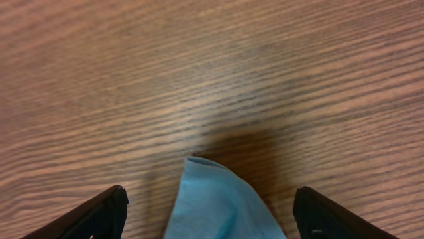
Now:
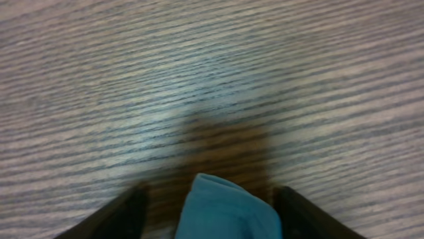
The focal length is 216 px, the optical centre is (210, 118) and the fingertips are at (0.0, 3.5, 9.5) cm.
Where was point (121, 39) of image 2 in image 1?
[131, 53]
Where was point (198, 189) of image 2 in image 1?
[188, 169]
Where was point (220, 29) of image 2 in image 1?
[207, 42]
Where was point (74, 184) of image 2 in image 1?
[100, 165]
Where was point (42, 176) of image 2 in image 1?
[76, 159]
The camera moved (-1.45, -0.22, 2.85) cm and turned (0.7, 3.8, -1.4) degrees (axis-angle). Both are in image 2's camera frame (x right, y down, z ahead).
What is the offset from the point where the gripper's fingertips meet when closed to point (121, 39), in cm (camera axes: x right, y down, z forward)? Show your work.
Match in image 1: (131, 53)
Lens distortion: small
With the camera's turn undone = (131, 53) rotated by (-0.7, -3.8, 1.4) degrees = (116, 52)
Parallax in y = 52 - 39 = 13 px
Pixels from centre = 52 - 118 = -66 px
Depth = (focal length · move down - pixels from centre · move ahead) / parallax = (216 · (-0.22) - (-66) · 2.85) / 13 = (-47.52 - (-188.1)) / 13 = 140.58 / 13 = 10.8 cm
Right of the camera = (x - centre x) · depth / focal length = (121 - 210) · 10.8 / 216 = -4.5 cm
Down from the camera = (y - centre y) · depth / focal length = (39 - 118) · 10.8 / 216 = -4.0 cm
From the fingertips = (right, down, depth) - fingertips = (-4.5, -4.0, 10.8) - (0.0, 3.5, 9.5) = (-4.5, -7.5, 1.3) cm
Between the fingers? no
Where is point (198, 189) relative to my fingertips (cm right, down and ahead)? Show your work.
Match in image 1: (188, 169)
Lens distortion: small
With the camera's turn undone = (188, 169) rotated by (-0.7, -3.8, 1.4) degrees = (172, 172)
Parallax in x = 172 - 198 = -26 px
Pixels from centre = 172 - 210 = -38 px
Depth = (focal length · move right - pixels from centre · move ahead) / parallax = (216 · (-1.45) - (-38) · 2.85) / (-26) = (-313.2 - (-108.3)) / (-26) = -204.9 / (-26) = 7.9 cm
Right of the camera = (x - centre x) · depth / focal length = (198 - 210) · 7.9 / 216 = -0.4 cm
Down from the camera = (y - centre y) · depth / focal length = (189 - 118) · 7.9 / 216 = 2.6 cm
From the fingertips = (right, down, depth) - fingertips = (-0.4, 2.6, 7.9) - (0.0, 3.5, 9.5) = (-0.4, -0.9, -1.6) cm
Between the fingers? maybe
